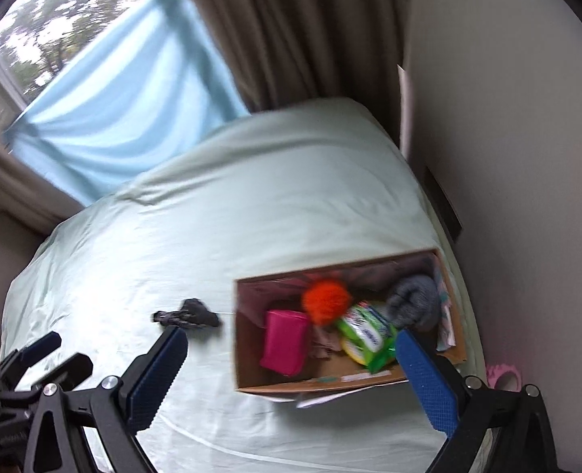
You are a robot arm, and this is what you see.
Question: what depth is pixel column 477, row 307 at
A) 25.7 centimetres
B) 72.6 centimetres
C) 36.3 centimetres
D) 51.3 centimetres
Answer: D

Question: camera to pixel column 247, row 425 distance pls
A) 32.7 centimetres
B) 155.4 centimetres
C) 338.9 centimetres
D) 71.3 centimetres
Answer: A

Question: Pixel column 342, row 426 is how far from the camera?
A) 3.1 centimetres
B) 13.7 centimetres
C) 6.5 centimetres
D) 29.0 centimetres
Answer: D

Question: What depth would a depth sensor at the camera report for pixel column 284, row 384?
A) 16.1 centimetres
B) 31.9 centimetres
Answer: B

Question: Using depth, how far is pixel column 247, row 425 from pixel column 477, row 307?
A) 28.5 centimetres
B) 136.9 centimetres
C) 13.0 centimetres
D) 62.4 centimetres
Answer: D

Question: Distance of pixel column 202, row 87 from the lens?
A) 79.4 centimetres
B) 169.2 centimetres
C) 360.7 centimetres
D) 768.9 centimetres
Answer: A

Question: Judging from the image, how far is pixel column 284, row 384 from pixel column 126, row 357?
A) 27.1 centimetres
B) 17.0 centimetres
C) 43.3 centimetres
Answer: C

